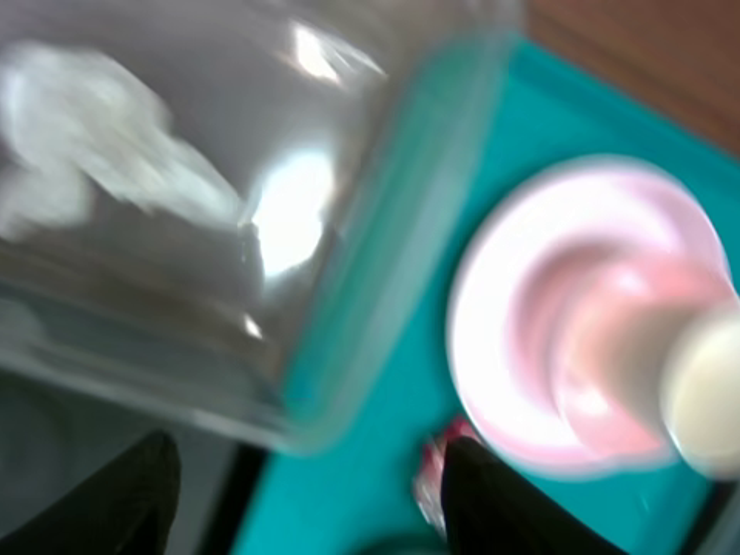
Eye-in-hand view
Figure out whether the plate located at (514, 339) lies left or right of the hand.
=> right
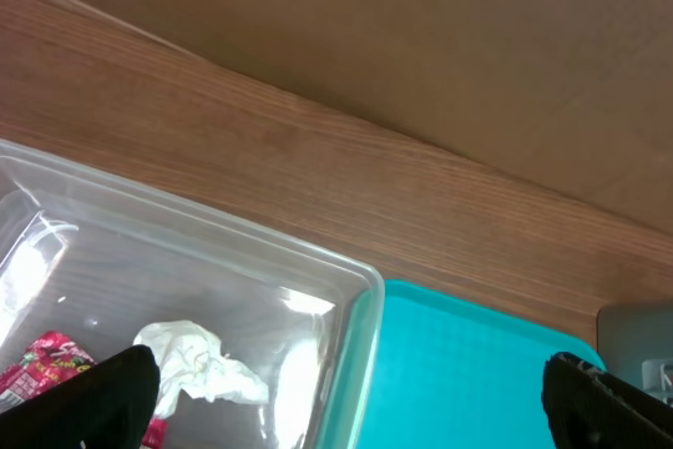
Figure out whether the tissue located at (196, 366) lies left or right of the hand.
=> left
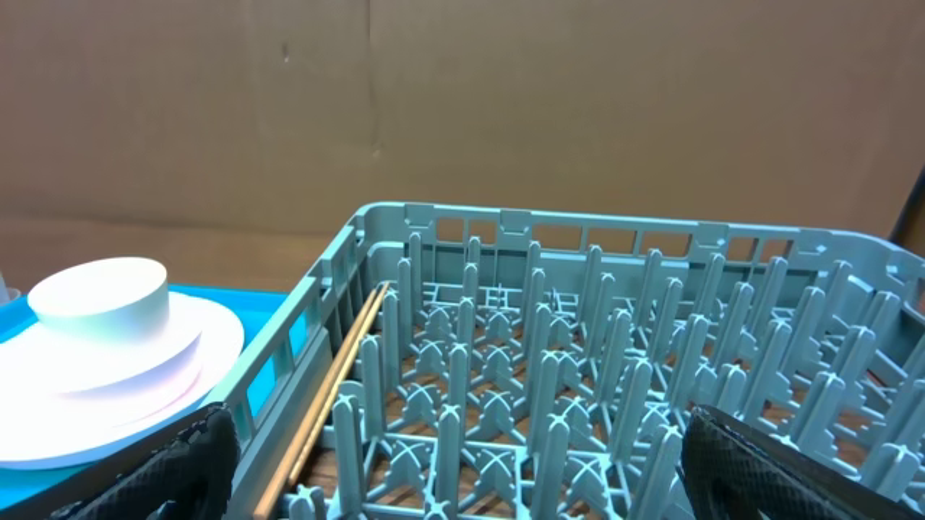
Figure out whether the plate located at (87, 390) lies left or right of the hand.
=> left
